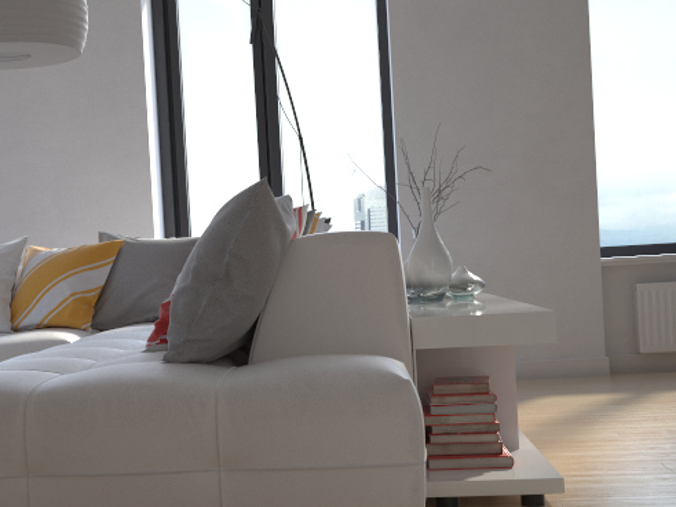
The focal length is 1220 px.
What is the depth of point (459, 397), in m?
3.412
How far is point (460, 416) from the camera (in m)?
3.413
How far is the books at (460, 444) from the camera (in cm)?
343.1
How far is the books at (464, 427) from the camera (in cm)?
343.0
